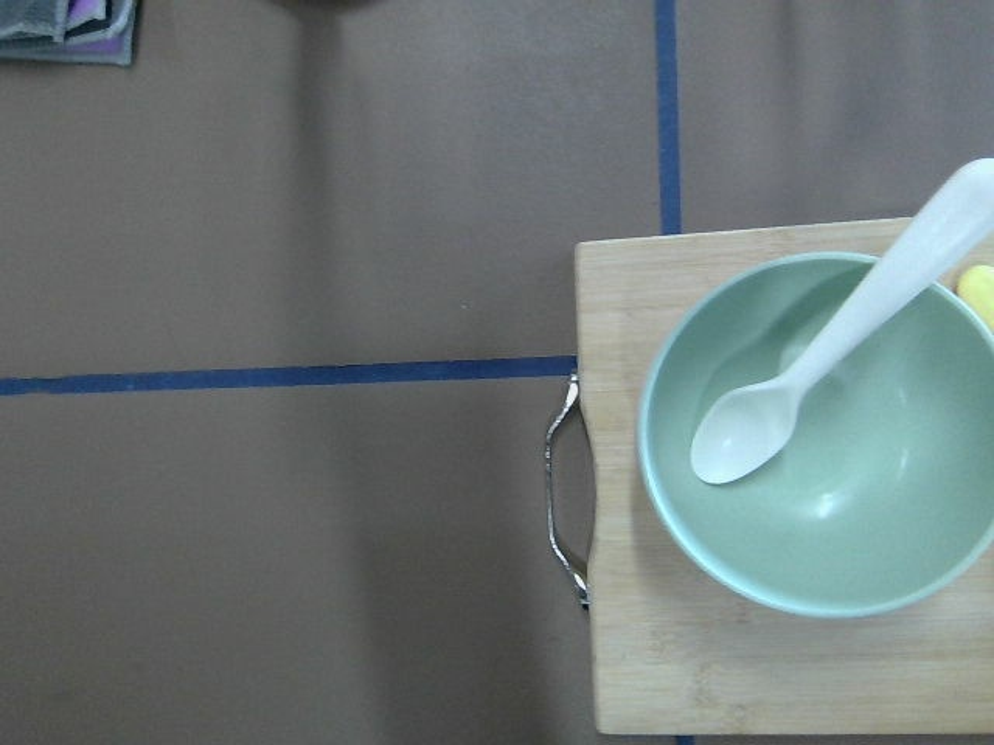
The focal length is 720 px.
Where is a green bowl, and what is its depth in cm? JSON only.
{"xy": [872, 511], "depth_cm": 29.7}
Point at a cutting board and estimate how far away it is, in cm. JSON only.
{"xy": [691, 658], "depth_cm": 34.1}
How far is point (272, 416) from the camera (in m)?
0.381
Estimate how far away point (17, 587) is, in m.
0.397
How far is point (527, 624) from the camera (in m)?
0.366
